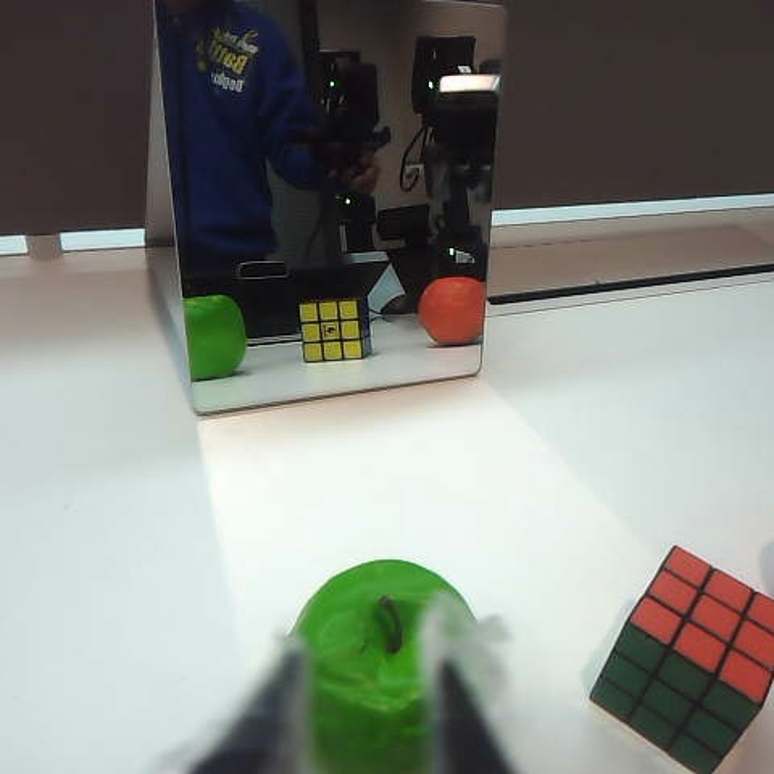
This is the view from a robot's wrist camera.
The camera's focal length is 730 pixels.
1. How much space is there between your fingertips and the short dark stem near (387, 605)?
17.3 cm
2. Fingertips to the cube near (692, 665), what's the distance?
23.3 cm
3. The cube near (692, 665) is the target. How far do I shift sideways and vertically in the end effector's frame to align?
right by 10.7 cm, down by 15.5 cm
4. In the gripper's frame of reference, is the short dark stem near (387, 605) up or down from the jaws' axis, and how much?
down by 11.6 cm
